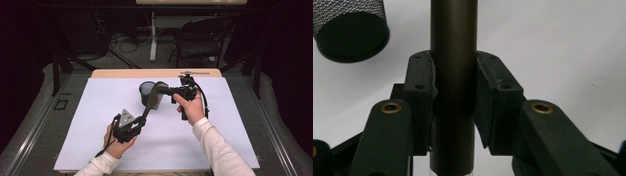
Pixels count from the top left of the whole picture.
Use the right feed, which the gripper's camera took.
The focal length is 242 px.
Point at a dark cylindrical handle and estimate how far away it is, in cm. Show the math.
Location: (453, 50)
Edges: (435, 67), (475, 67)
Apparent span = 475 - 435 = 40 px
Actual span ~ 1.4 cm
Depth = focal length * actual span / apparent span = 242 * 1.4 / 40 = 8.5 cm
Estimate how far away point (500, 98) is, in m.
0.068
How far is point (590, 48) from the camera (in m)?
0.282
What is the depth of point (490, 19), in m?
0.312
